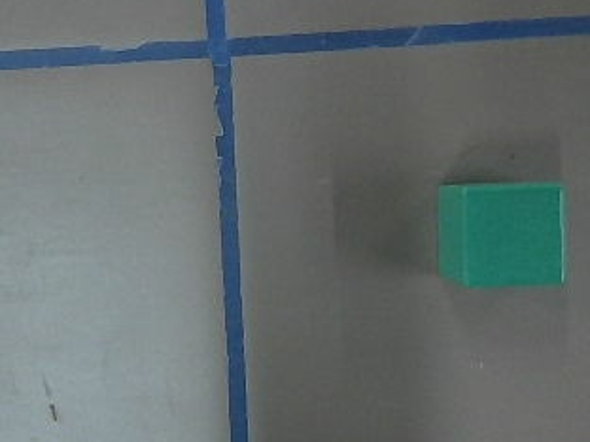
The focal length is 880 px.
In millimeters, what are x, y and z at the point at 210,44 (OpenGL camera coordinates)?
(-45, 94, -468)

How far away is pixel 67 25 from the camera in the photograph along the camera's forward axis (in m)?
0.460

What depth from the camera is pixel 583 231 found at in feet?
1.621

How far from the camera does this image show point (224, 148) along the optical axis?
47.2 cm

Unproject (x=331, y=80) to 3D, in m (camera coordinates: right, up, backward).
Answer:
(0.019, 0.075, -0.476)

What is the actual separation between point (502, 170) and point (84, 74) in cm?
22.9

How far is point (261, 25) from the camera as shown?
0.470 metres

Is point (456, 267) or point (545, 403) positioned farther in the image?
point (545, 403)

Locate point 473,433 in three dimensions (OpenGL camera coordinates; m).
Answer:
(0.097, -0.117, -0.495)

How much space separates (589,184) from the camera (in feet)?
1.617

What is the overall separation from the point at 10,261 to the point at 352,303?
188 mm

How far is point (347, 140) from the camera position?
1.570 feet

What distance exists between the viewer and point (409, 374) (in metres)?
0.489

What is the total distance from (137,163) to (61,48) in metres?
0.073

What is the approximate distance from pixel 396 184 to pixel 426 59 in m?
0.068

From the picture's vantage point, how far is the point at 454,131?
484mm

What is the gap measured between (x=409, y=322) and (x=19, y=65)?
25.2 centimetres

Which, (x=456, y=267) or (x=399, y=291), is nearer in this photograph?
(x=456, y=267)

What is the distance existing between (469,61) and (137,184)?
0.618 feet

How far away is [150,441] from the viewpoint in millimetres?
478
